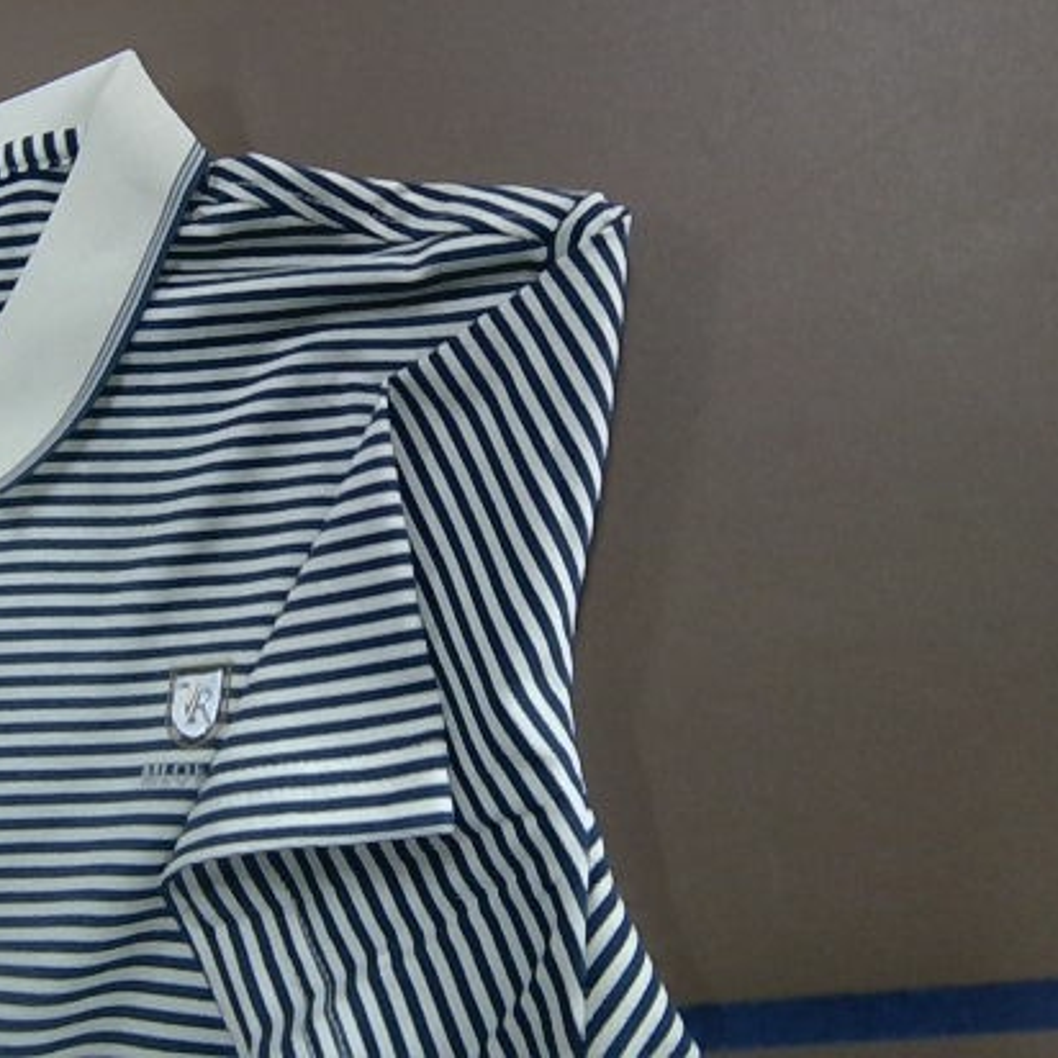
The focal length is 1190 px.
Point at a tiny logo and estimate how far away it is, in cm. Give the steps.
Pixel: (196, 686)
Edge pixels: (191, 744), (199, 670)
Span in the image = √((199 - 191)² + (744 - 670)²) = 74 px
True span ≈ 1.9 cm
Distance from the camera = focal length · true span / span in the image = 1190 · 1.9 / 74 = 30.6 cm
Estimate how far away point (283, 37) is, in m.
0.35
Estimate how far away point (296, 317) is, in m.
0.32
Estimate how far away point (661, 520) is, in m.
0.29
